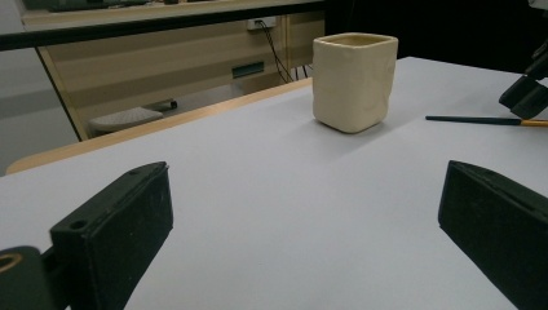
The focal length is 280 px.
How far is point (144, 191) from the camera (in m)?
0.076
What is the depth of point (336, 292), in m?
0.177
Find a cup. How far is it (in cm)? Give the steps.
Position in the image: (354, 80)
Edge pixels: (312, 81), (392, 85)
Apparent size = √((392 − 312)² + (85 − 81)²) = 80 px
Real size ≈ 9.9 cm
Distance = focal length × real size / apparent size = 280 × 9.9 / 80 = 34.6 cm
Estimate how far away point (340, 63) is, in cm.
31.4
